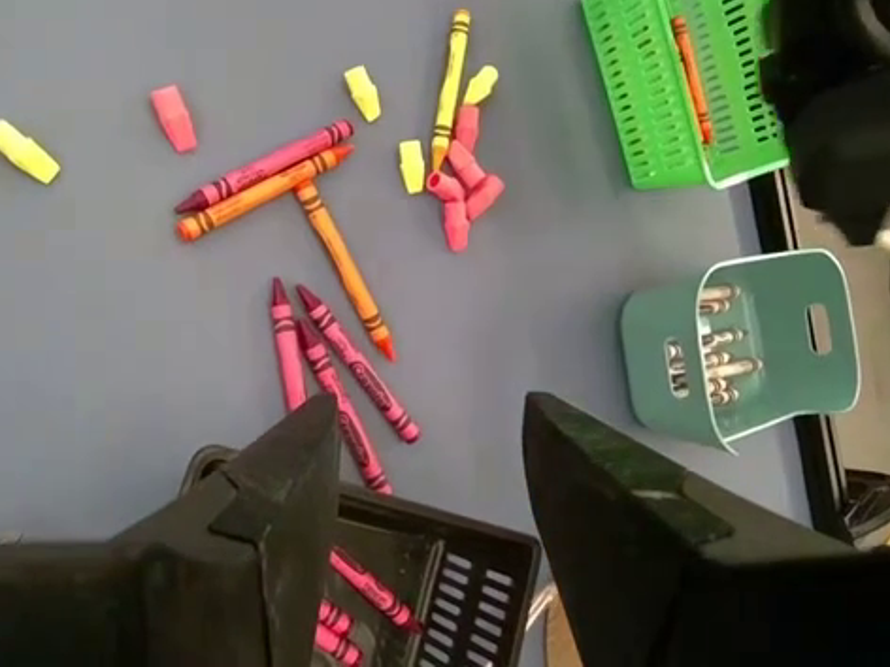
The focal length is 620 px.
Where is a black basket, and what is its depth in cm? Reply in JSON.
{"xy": [459, 564], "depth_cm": 27.7}
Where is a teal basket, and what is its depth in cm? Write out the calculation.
Location: (794, 298)
Edges: (725, 263), (753, 430)
Apparent span = √((753 - 725)² + (430 - 263)²) = 169 px
Physical span ≈ 10.7 cm
Distance from the camera = focal length × physical span / apparent span = 620 × 10.7 / 169 = 39.3 cm
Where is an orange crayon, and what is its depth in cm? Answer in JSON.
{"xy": [278, 185], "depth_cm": 26.7}
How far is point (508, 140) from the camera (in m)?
0.34
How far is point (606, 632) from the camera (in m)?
0.08
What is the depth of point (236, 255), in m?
0.26
